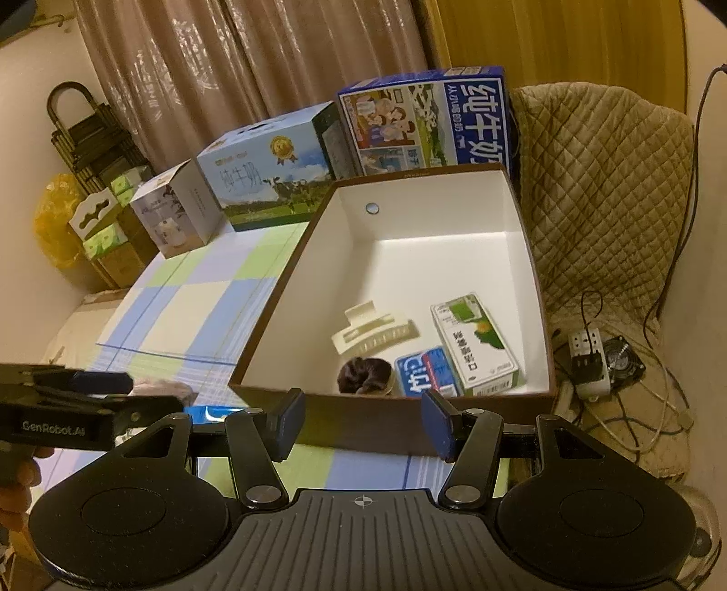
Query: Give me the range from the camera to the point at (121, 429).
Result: 13.4 cm
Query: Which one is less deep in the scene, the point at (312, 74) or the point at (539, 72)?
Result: the point at (539, 72)
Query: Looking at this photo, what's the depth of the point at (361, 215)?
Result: 50.9 cm
